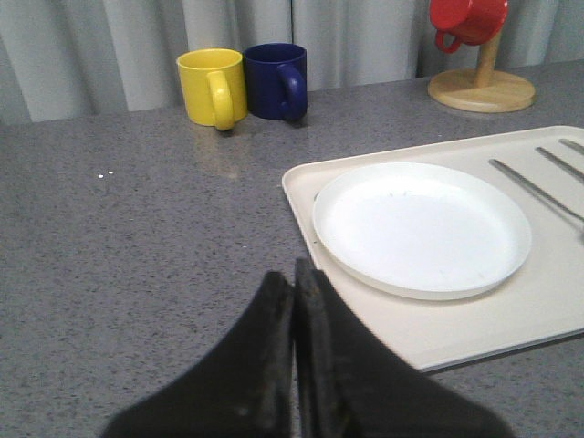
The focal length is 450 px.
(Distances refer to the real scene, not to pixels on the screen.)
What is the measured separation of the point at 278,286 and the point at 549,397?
0.26 meters

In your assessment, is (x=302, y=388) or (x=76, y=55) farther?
(x=76, y=55)

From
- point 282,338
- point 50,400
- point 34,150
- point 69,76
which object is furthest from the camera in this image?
point 69,76

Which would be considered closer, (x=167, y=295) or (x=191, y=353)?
(x=191, y=353)

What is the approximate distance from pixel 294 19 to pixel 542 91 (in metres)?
0.38

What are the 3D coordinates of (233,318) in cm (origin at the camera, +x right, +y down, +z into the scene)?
(-4.5, 9.0, 33.8)

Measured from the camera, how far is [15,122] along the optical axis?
0.66 meters

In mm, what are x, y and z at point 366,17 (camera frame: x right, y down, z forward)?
(109, -268, 667)

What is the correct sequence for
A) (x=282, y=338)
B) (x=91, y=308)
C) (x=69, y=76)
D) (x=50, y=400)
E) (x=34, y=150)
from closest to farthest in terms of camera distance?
(x=282, y=338), (x=50, y=400), (x=91, y=308), (x=34, y=150), (x=69, y=76)

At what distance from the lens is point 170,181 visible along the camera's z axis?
0.50 m

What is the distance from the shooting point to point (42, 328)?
1.110 feet

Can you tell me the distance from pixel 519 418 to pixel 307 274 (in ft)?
0.76

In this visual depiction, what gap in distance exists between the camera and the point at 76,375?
30.4 cm

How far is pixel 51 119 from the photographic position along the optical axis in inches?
25.95

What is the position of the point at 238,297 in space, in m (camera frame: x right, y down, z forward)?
(-0.043, 0.078, 0.354)

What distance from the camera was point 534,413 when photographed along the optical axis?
269 millimetres

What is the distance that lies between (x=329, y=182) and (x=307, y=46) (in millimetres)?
280

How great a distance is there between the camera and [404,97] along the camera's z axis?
66.9cm

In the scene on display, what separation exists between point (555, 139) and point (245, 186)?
0.37 meters

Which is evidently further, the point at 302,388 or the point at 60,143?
the point at 60,143

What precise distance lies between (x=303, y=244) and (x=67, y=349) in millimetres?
200

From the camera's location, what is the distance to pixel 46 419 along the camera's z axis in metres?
0.28

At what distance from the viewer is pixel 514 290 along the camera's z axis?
34.8cm
